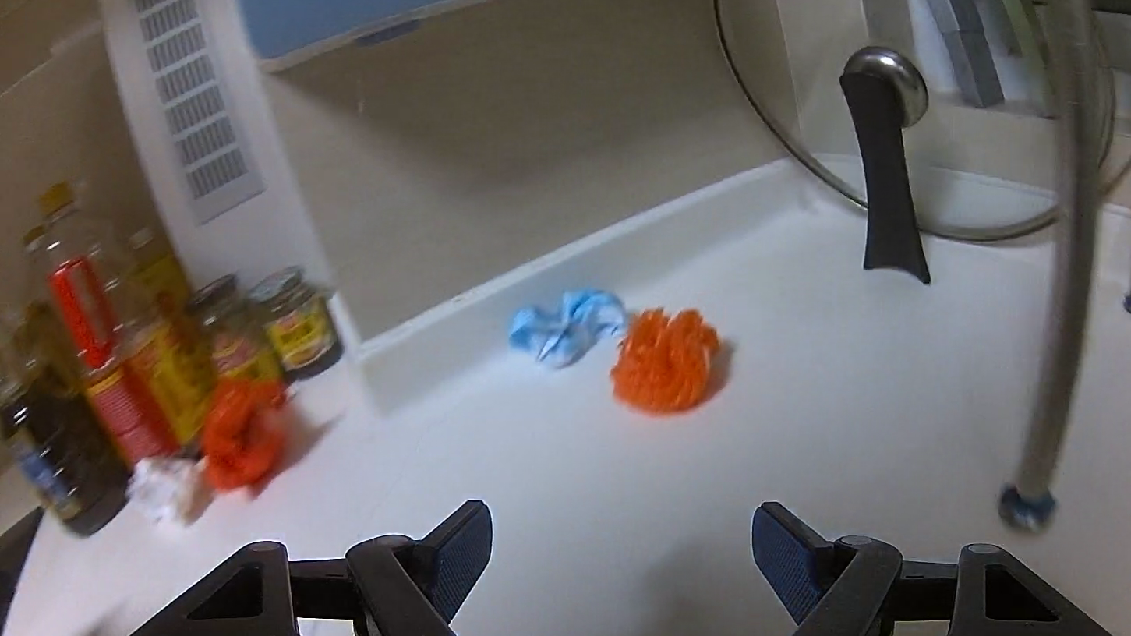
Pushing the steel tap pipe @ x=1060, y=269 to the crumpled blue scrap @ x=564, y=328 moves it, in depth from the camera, farther
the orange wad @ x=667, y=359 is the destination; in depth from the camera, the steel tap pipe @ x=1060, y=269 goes farther
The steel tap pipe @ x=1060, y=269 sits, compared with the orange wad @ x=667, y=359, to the right in the photo.
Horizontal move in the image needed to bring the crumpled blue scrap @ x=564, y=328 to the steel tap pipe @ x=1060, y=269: right.
